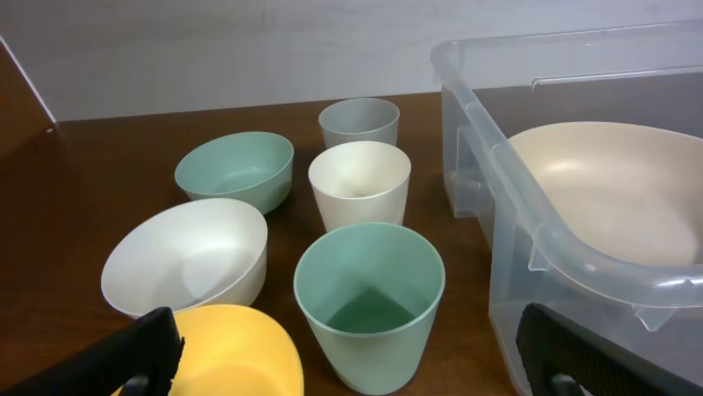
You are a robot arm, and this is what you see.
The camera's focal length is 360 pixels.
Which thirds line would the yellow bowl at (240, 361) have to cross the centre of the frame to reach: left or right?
right
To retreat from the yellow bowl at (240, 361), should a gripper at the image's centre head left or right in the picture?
right
